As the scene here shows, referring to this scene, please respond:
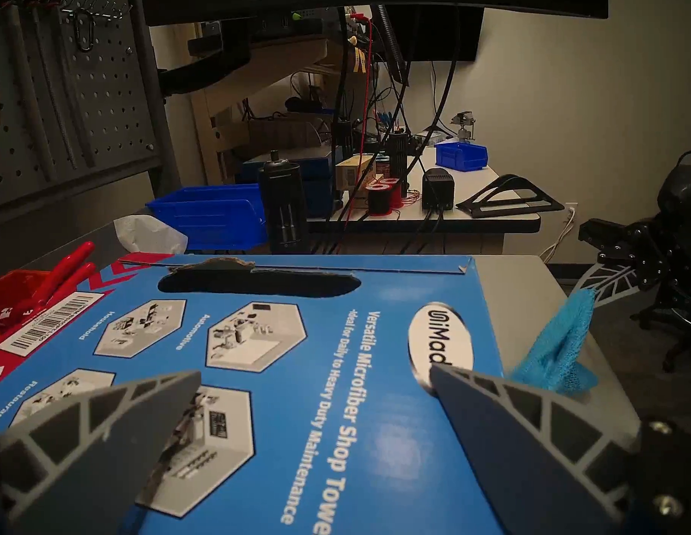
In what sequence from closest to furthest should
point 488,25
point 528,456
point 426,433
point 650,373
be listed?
point 528,456
point 426,433
point 650,373
point 488,25

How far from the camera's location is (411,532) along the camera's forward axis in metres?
0.076

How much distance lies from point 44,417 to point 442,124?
2269mm

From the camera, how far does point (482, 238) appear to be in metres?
0.820

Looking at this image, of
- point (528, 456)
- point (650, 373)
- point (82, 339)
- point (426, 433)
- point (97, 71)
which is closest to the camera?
point (528, 456)

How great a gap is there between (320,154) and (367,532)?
0.863 m

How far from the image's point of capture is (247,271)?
20.3cm

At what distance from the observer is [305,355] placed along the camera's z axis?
132mm

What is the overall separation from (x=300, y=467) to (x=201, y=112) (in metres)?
0.943

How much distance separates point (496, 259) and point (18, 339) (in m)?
0.643

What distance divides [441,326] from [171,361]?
0.104 metres

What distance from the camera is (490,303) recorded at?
19.90 inches

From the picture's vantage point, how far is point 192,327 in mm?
152

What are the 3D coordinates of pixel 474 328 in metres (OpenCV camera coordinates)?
(0.051, 0.024, 0.144)

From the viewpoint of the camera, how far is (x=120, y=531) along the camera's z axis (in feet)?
0.237

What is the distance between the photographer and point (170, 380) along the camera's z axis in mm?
93

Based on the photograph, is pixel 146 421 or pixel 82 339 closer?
pixel 146 421

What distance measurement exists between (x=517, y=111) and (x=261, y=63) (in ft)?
5.791

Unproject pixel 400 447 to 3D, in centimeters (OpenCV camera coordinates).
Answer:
(1.5, 4.8, 9.6)

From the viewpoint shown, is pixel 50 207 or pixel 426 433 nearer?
pixel 426 433

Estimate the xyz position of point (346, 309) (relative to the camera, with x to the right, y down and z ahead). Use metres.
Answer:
(0.001, 0.019, 0.162)

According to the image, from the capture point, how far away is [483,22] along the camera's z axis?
1870 millimetres

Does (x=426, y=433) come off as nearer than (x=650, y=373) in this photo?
Yes
